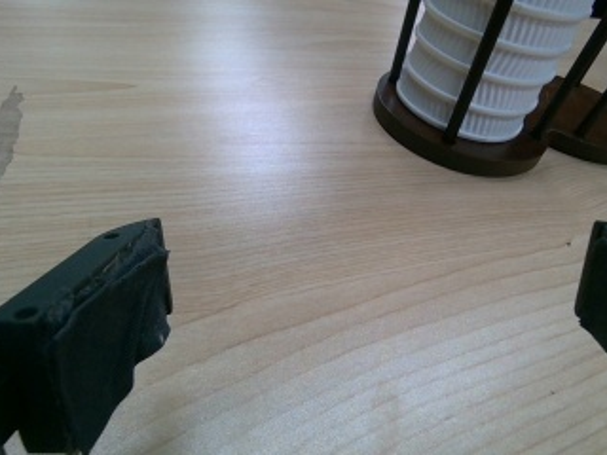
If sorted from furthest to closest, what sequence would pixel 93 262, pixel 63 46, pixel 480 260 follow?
1. pixel 63 46
2. pixel 480 260
3. pixel 93 262

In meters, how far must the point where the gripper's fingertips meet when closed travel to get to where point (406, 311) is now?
0.050

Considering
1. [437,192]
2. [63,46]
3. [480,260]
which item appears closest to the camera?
[480,260]

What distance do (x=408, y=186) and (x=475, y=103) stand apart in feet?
0.184

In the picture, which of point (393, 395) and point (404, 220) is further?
point (404, 220)

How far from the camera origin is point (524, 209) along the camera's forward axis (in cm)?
20.1

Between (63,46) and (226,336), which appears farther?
(63,46)

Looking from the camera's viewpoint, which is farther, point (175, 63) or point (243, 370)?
point (175, 63)

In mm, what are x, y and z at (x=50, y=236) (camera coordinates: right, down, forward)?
(-87, 3, 147)

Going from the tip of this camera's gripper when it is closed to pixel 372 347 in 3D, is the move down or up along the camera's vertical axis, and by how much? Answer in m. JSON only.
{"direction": "down", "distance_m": 0.038}

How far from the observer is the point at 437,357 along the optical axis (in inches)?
5.31

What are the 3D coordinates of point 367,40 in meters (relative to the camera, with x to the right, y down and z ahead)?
(0.052, -0.151, 0.330)

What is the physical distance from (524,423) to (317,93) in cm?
20.1

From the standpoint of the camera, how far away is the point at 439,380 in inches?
5.09

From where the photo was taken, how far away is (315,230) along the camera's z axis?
16.8 centimetres

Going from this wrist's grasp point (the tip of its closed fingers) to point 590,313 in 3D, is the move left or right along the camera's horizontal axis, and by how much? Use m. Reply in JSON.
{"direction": "right", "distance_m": 0.044}

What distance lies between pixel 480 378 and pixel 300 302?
0.213ft

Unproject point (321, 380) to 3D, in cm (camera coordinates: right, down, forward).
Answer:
(0.6, 4.6, 12.4)

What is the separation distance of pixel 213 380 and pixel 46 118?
14.8 centimetres

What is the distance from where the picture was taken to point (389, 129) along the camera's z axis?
0.229 m

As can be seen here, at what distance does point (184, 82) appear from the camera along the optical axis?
23.5cm

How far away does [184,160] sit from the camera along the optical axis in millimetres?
187

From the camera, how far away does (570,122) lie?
256 millimetres

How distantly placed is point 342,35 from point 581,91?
0.189m

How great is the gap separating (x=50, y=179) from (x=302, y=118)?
123 millimetres

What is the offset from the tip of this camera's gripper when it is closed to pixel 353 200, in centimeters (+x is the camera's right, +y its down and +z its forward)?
(0.6, -1.4, 7.5)

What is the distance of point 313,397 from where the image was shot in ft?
0.393
